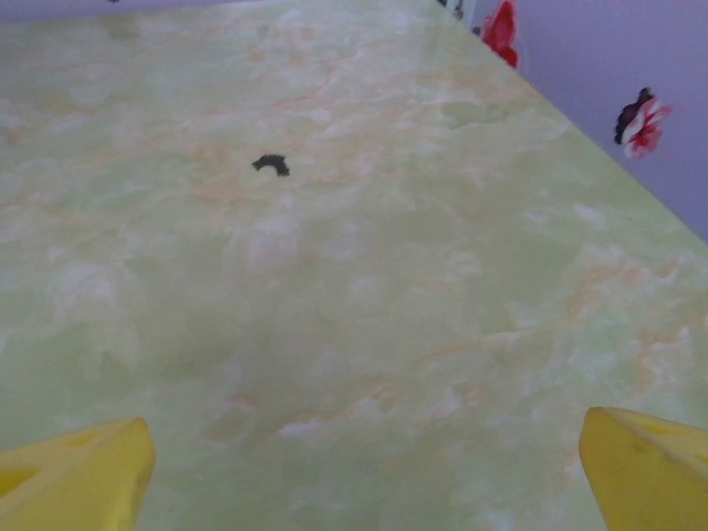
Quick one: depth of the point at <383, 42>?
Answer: About 0.327 meters.
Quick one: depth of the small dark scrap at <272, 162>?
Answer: About 0.232 meters.
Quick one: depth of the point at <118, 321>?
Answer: About 0.168 meters.
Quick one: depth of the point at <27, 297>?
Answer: About 0.173 meters.
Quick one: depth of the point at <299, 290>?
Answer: About 0.181 meters.
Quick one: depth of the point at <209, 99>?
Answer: About 0.268 meters.
